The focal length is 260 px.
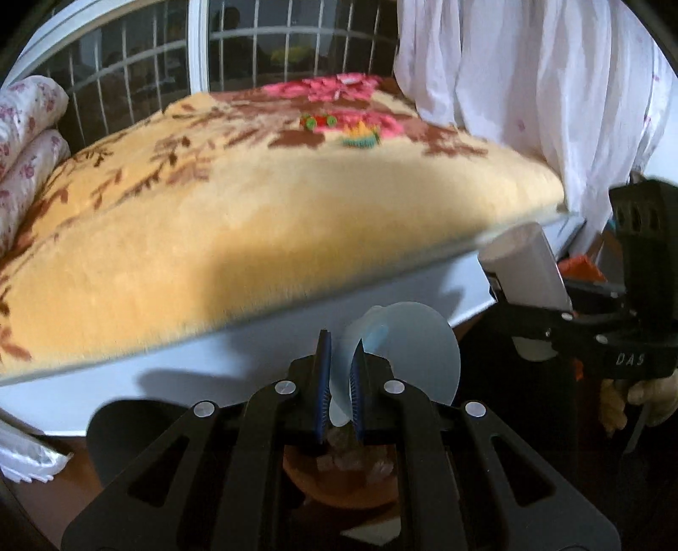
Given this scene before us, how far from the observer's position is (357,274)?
0.222m

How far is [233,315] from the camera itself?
0.186 meters

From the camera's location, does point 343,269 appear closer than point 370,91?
Yes

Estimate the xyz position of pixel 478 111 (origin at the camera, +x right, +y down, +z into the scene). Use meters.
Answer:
(0.387, -0.463, 0.555)

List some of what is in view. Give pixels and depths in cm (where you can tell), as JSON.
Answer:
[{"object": "orange bin", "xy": [339, 488]}, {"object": "teal toy", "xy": [359, 140], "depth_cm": 36.9}, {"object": "translucent plastic cup", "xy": [407, 352], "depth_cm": 13.5}, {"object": "yellow floral blanket", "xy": [211, 204], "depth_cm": 21.4}]

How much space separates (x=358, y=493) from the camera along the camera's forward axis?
0.991 ft

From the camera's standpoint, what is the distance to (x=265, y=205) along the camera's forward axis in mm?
213

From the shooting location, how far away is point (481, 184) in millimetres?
292

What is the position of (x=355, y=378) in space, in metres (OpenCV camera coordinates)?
(0.005, 0.036, 0.086)

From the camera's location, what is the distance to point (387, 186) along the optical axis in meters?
0.257

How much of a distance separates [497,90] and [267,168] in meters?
0.695

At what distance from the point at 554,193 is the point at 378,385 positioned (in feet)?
1.748

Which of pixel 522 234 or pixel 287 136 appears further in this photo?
pixel 287 136

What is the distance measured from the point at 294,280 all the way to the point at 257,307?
0.036m

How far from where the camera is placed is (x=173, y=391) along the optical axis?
1.017 ft

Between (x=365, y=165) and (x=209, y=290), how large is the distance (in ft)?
0.743

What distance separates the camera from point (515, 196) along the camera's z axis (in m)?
0.302

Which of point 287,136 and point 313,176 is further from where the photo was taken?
point 287,136
